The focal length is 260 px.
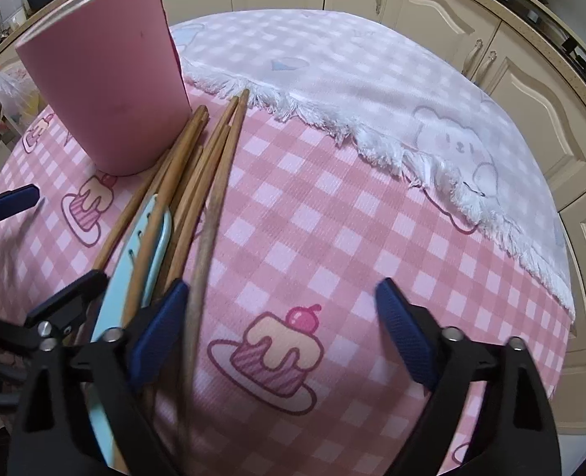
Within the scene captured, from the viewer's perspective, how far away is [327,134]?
0.150 metres

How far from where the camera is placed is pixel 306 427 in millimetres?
97

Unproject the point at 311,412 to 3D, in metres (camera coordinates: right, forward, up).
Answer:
(0.009, 0.100, -0.082)

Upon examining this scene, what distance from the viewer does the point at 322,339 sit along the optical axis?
112 mm

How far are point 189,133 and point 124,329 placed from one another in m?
0.117

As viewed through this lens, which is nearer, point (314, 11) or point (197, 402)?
point (197, 402)

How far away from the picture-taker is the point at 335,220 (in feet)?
0.433

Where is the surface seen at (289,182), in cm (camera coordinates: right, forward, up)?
(-0.2, 13.8, 3.0)

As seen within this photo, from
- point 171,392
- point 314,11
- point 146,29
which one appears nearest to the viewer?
point 146,29

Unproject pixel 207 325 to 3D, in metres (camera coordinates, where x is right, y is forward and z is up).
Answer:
(-0.039, 0.112, -0.042)

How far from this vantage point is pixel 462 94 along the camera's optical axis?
177 mm

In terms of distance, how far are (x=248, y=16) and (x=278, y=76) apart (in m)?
0.144

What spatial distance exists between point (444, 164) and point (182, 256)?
6.27 inches

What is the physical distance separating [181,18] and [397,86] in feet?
3.386

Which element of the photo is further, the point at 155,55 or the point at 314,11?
the point at 314,11

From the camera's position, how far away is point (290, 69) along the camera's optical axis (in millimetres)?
169

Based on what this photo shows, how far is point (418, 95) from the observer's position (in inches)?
6.62

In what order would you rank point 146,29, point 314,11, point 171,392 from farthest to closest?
1. point 314,11
2. point 171,392
3. point 146,29

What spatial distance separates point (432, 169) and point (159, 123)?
164 mm

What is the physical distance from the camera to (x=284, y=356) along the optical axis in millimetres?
109

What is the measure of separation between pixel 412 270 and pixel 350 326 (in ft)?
0.144

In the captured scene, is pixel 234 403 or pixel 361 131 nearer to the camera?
pixel 234 403

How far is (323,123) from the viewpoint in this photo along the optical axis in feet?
0.491
